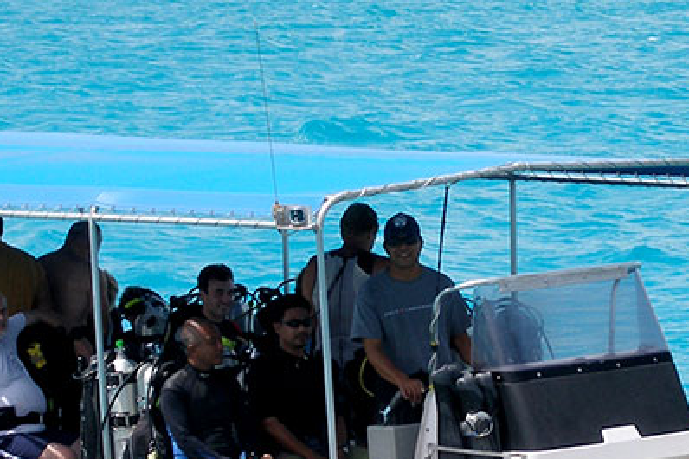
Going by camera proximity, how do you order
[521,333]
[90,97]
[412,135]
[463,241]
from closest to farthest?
[521,333] < [463,241] < [412,135] < [90,97]

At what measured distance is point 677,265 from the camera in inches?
1599

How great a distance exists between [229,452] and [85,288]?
2861mm

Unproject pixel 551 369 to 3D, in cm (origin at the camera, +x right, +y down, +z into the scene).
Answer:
(92, 62, 1716)

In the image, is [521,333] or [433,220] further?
[433,220]

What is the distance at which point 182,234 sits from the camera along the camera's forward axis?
44744 mm

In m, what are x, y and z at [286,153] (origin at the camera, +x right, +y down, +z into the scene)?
(-0.30, -0.39, 19.66)

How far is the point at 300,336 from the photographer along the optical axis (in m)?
18.4

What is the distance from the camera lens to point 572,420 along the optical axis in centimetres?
1711

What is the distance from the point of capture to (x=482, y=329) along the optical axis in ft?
57.0

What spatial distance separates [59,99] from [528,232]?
101 feet

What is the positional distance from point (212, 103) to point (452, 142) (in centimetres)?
1136

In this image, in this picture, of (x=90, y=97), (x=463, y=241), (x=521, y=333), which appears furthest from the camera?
(x=90, y=97)

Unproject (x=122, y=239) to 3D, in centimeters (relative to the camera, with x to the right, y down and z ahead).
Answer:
(-254, 12, 4403)

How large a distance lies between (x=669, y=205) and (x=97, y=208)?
3147cm

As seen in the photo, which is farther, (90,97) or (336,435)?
(90,97)

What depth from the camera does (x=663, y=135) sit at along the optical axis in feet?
201

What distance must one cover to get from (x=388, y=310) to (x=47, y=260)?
311 cm

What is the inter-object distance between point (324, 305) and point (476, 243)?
25.5 meters

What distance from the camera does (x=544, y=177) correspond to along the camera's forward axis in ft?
61.1

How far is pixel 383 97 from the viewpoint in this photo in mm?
72957

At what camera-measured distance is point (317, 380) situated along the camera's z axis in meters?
18.5

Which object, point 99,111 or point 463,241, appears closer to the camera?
point 463,241
